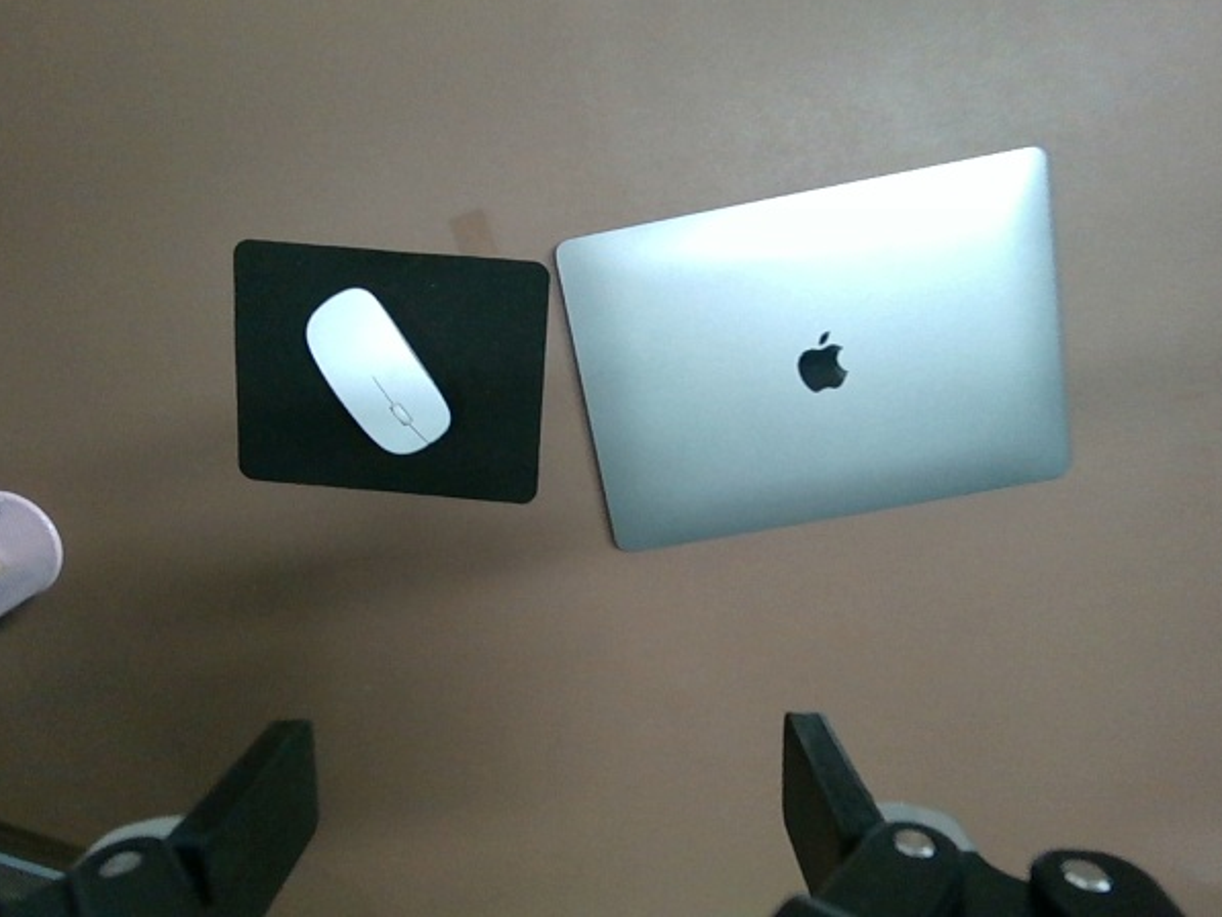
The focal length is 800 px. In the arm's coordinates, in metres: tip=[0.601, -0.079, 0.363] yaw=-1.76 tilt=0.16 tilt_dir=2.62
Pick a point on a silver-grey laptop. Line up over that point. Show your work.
Silver-grey laptop: pixel (832, 353)
Where the gripper would land: (617, 396)
Error right in the picture: about 0.136 m
Error up in the picture: about 0.027 m
Picture right, in the arm's axes = (cos(yaw), sin(yaw)) = (cos(-1.76), sin(-1.76)) = (-0.188, -0.982)
Picture up, in the arm's axes = (-sin(yaw), cos(yaw)) = (0.982, -0.188)
Move = error right * picture right + error up * picture up = 0.136 * (-0.188, -0.982) + 0.027 * (0.982, -0.188) = (0.001, -0.139) m
New position = tip + move = (0.601, -0.079) + (0.001, -0.139) = (0.602, -0.218) m
Distance to move = sqrt(0.001^2 + (-0.139)^2) = 0.139 m
Already lined up (within 0.02 m)? 0.139 >= 0.02, so no
